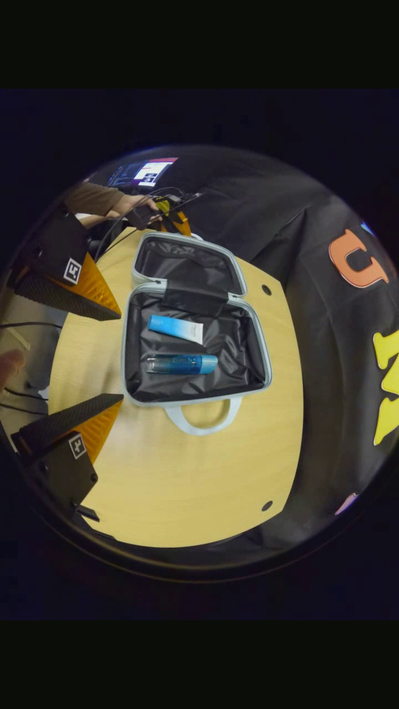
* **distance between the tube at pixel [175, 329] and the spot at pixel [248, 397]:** 26.2cm
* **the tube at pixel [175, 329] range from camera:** 37.3cm
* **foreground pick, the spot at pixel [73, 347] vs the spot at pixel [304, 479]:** the spot at pixel [73, 347]
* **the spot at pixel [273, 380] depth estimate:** 46.6cm
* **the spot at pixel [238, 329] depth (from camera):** 45.6cm
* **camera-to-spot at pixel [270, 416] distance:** 42.5cm
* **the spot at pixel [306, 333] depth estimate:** 56.0cm
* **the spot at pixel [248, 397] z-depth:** 41.8cm
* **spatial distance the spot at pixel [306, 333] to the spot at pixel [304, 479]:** 58.0cm
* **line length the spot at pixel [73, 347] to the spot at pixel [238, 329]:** 46.4cm
